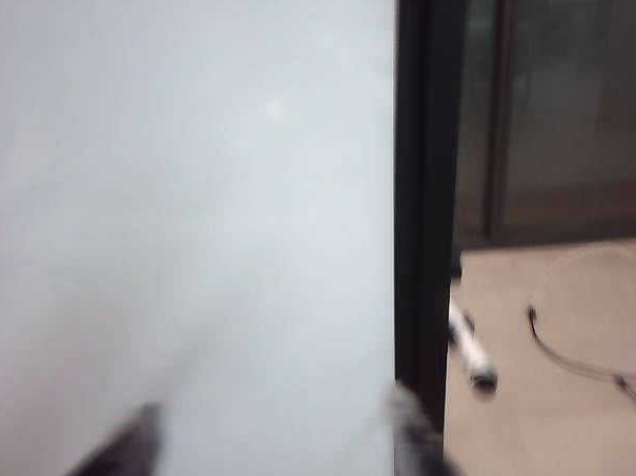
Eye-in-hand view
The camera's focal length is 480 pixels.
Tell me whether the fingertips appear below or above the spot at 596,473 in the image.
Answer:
above
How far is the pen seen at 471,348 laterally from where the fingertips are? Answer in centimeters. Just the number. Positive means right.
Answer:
10.8
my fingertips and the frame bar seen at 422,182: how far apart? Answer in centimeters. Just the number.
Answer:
22.4
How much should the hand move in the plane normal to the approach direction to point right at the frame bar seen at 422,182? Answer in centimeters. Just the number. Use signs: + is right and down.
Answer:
[6.7, 5.3]
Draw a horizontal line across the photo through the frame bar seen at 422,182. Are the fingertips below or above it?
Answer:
below
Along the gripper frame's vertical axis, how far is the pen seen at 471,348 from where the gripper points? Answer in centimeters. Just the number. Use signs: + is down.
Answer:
16.5
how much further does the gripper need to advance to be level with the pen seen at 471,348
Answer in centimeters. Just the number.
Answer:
17.6
